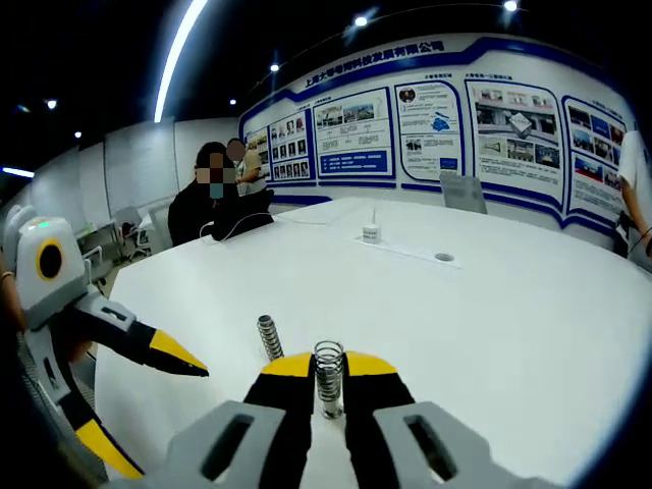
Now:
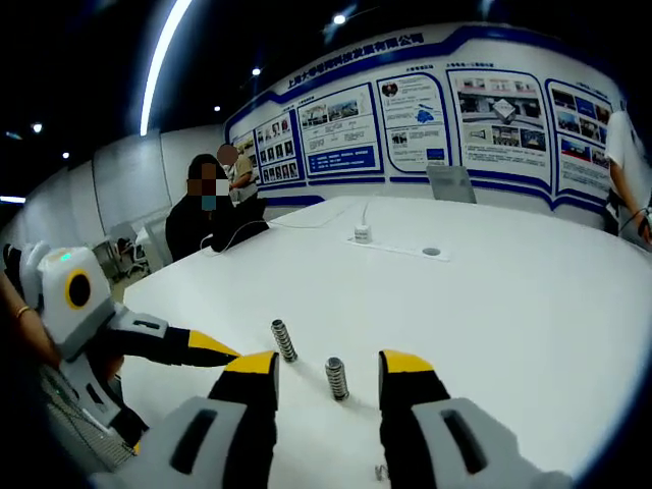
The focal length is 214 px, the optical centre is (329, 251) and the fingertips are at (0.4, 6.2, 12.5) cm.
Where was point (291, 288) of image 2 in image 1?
[288, 283]
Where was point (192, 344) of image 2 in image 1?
[153, 345]
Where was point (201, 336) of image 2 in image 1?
[165, 338]
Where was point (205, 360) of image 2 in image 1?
[166, 364]
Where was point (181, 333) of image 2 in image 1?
[146, 331]
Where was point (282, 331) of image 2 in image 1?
[270, 329]
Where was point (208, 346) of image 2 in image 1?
[169, 351]
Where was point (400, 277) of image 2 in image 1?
[410, 281]
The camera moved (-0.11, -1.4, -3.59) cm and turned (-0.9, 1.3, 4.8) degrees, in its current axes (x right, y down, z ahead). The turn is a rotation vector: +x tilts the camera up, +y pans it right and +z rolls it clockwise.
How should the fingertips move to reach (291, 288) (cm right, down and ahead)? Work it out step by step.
In image 1: (288, 283)
Lens distortion: small
Without the rotation = (288, 283) rotated by (0.9, -1.3, -4.8) degrees = (286, 283)
Parallax in x = 286 − 291 = -5 px, too small to triangulate
Estimated depth ≈ 37.5 cm
Right of the camera ≈ -6.8 cm
Down from the camera ≈ 6.6 cm
From the fingertips = (right, down, depth) − fingertips = (-6.8, 6.6, 37.5) − (0.4, 6.2, 12.5) = (-7.2, 0.4, 25.0) cm
If I closed now, would that point be between the fingertips? no
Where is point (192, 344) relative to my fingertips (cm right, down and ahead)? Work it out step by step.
In image 1: (153, 345)
Lens distortion: too large to triangulate
Estimated depth ≈ 13.1 cm
Right of the camera ≈ -10.8 cm
Down from the camera ≈ 7.3 cm
From the fingertips = (right, down, depth) − fingertips = (-10.8, 7.3, 13.1) − (0.4, 6.2, 12.5) = (-11.2, 1.1, 0.6) cm
If I closed now, would that point be between the fingertips? no
